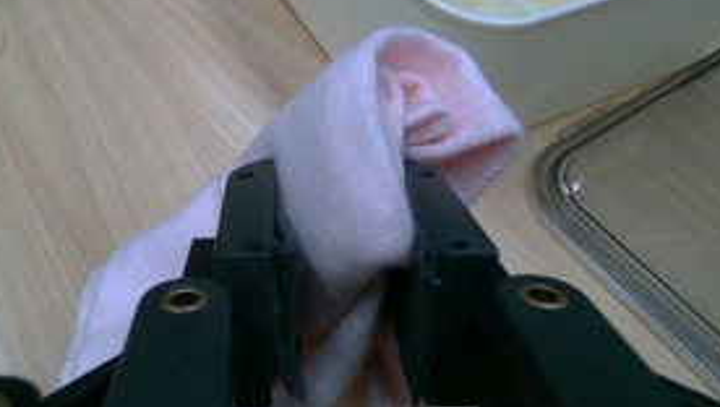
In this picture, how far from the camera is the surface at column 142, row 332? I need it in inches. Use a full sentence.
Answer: Relative to the camera, the surface at column 142, row 332 sits at a depth of 2.4 in.
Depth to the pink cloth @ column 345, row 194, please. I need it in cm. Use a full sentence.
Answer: In camera coordinates, the pink cloth @ column 345, row 194 has a depth of 8.8 cm.
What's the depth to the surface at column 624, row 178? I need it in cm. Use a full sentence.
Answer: The z-distance from the camera to the surface at column 624, row 178 is 25.6 cm.
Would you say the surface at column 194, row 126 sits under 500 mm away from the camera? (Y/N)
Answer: Y.
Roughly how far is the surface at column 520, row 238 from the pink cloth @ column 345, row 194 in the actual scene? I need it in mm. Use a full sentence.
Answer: The straight-line distance between the surface at column 520, row 238 and the pink cloth @ column 345, row 194 is 158 mm.
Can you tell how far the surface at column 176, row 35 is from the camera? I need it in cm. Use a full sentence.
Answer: The surface at column 176, row 35 appears at a camera distance of 26.6 cm.
